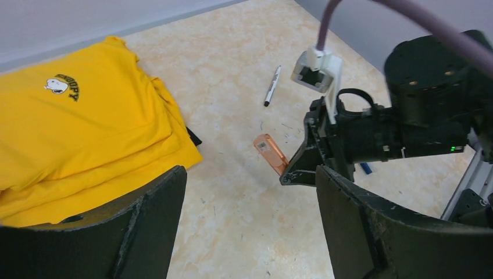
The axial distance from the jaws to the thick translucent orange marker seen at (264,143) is 0.132 meters.
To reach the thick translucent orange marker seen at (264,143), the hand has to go right.
